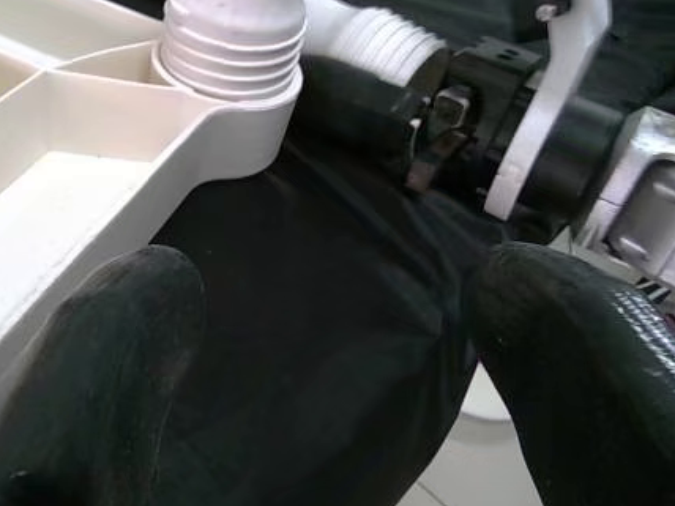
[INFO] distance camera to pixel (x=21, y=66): 21.0 cm
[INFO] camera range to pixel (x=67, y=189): 19.9 cm
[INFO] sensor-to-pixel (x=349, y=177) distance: 26.8 cm
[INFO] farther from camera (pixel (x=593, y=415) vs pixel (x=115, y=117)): pixel (x=115, y=117)
